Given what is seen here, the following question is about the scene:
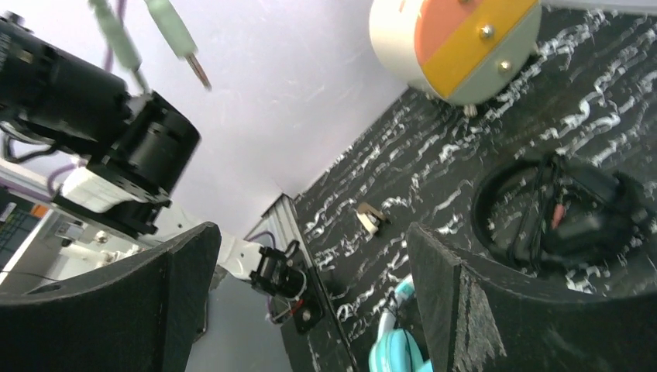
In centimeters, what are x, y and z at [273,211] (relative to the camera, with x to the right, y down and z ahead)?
(-15.8, 6.2, 96.4)

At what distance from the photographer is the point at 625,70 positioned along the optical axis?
49.0 centimetres

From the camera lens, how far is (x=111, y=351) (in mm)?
71

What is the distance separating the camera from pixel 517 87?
23.93 inches

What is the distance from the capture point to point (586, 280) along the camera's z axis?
39.3 centimetres

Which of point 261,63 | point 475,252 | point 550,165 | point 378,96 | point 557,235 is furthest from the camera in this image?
point 378,96

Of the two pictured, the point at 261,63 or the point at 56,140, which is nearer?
the point at 56,140

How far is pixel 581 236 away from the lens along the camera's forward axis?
362 millimetres

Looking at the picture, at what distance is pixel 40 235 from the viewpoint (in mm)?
865

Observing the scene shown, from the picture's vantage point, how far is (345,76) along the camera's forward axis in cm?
83.0

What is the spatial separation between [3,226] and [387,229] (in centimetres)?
143.5

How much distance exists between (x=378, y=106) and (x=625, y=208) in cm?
60.1

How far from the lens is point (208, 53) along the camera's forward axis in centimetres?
71.6

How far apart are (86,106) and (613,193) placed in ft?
1.67

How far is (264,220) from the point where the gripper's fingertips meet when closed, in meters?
0.85

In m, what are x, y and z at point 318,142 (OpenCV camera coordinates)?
(-0.030, -0.125, 0.905)

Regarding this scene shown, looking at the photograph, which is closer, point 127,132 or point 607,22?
point 127,132

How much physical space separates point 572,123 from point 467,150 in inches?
6.33

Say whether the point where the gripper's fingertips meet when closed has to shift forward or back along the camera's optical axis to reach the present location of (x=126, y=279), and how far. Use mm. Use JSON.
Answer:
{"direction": "back", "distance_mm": 66}

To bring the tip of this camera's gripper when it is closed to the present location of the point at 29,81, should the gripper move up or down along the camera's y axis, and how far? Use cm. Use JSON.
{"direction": "up", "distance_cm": 8.6}

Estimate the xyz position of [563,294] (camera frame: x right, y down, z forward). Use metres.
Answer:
(0.044, 0.020, 0.063)

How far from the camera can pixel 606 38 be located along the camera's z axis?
53.8 centimetres

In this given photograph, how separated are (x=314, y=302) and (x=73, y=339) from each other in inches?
24.91

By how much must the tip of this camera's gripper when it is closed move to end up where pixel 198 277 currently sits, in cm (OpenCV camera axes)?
(-3.8, 1.3, -3.2)

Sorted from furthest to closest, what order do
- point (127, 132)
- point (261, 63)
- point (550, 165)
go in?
point (261, 63)
point (550, 165)
point (127, 132)

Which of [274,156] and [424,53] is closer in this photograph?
[424,53]

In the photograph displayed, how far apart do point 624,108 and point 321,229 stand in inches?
22.48
